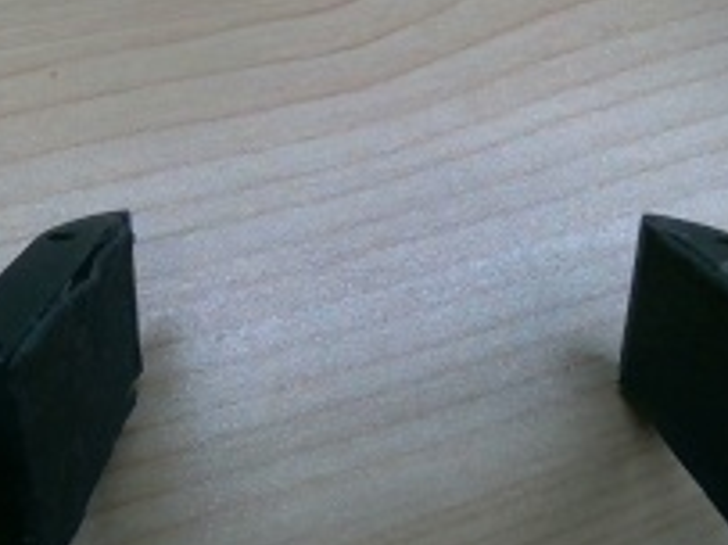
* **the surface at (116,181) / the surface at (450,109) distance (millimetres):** 55
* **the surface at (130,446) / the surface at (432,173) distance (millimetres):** 60
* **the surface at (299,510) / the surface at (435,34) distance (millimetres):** 83
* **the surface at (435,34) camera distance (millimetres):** 136
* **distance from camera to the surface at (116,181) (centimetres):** 11.8
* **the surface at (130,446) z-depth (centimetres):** 10.1
